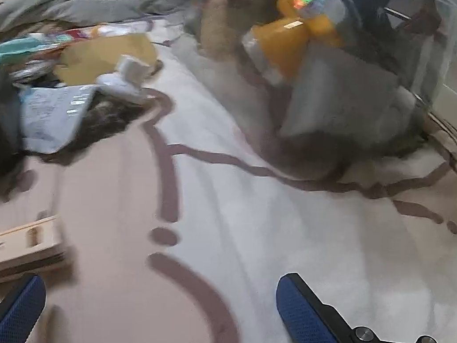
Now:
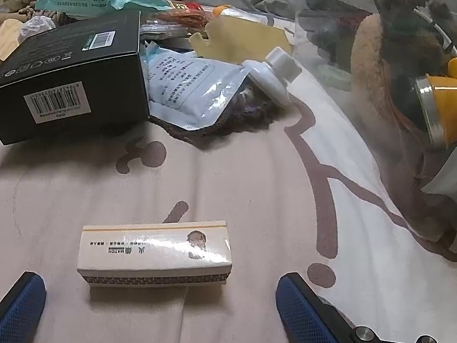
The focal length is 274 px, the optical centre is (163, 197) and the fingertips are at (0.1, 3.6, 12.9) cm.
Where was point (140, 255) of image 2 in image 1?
[0, 252]
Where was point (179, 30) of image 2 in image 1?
[51, 65]
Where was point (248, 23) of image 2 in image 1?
[113, 37]
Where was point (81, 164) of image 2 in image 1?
out of view
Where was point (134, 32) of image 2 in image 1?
out of view
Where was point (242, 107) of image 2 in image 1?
[98, 119]
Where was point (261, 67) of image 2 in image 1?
[111, 78]
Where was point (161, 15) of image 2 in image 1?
[36, 56]
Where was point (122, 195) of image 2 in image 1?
[4, 217]
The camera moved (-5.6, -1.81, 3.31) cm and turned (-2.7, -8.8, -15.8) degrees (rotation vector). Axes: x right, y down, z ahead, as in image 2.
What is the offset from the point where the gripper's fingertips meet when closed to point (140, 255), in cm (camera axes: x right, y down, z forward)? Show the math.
Same point in image 1: (0, 252)
Lens distortion: too large to triangulate
Depth by eye: about 9.2 cm
Right of the camera = (x - centre x) * depth / focal length = (140 - 163) * 9.2 / 274 = -0.8 cm
Down from the camera = (y - centre y) * depth / focal length = (255 - 197) * 9.2 / 274 = 1.9 cm
Offset = (right, down, depth) - fingertips = (-0.8, 1.9, 9.2) - (0.1, 3.6, 12.9) = (-0.9, -1.7, -3.7) cm
Would closing now pinch that exact spot? no
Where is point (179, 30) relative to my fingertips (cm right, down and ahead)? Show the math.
Same point in image 1: (51, 65)
Lens distortion: too large to triangulate
Depth by eye: about 23.6 cm
Right of the camera: about 1.7 cm
Down from the camera: about -16.6 cm
Offset = (right, down, depth) - fingertips = (1.7, -16.6, 23.6) - (0.1, 3.6, 12.9) = (1.6, -20.2, 10.7) cm
Would closing now pinch that exact spot? no
